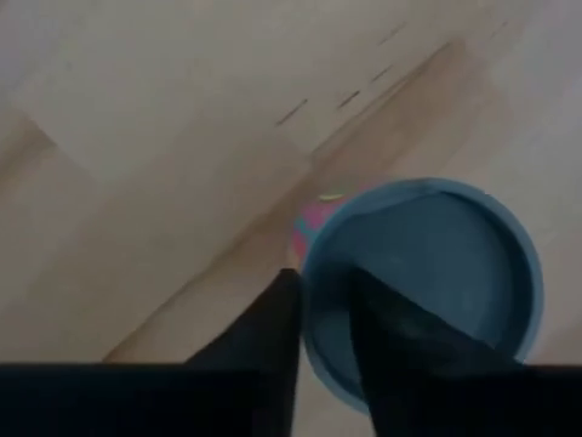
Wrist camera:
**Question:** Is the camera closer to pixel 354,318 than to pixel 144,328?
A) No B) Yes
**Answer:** B)

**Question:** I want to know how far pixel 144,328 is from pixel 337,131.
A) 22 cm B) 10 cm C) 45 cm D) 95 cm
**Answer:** B)

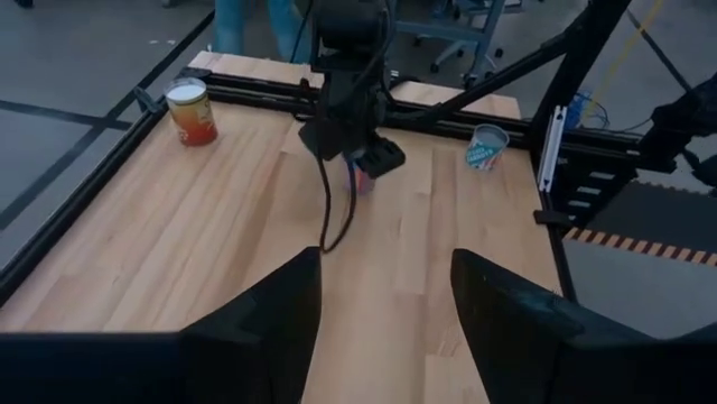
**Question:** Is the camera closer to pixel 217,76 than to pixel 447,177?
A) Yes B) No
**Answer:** B)

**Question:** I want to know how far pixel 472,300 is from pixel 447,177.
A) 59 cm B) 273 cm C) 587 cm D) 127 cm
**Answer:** A)

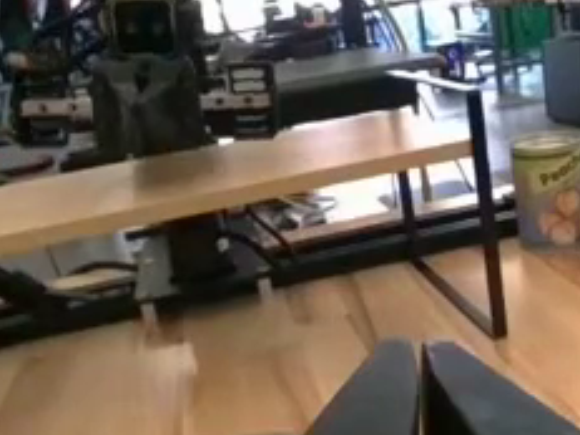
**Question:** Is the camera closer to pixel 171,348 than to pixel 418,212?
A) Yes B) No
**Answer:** A)

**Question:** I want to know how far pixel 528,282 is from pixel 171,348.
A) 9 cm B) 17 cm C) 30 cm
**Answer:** C)

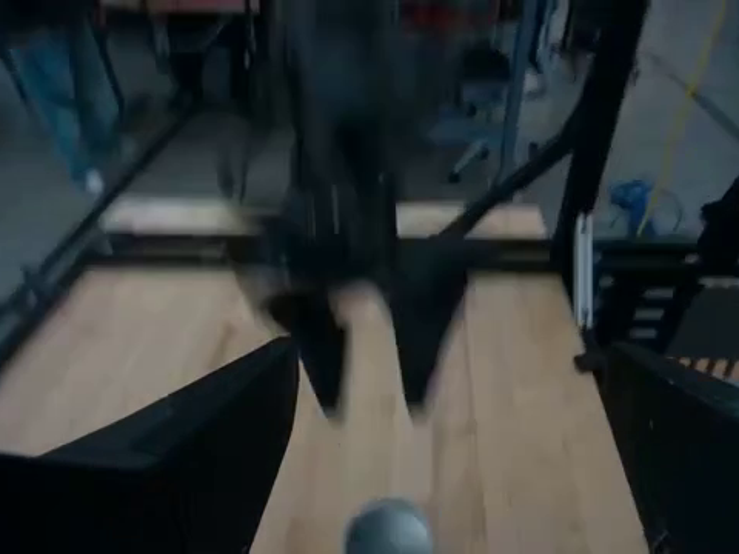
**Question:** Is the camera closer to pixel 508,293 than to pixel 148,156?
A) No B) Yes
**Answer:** B)

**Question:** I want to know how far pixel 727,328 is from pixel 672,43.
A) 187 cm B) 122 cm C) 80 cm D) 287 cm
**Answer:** D)

